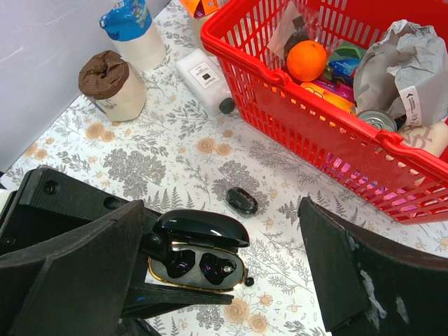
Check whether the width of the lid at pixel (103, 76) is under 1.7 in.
No.
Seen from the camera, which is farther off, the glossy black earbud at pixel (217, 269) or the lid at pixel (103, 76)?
lid
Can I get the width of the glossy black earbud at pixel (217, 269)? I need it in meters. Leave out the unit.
0.017
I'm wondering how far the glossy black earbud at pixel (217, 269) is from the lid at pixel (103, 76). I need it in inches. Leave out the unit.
21.4
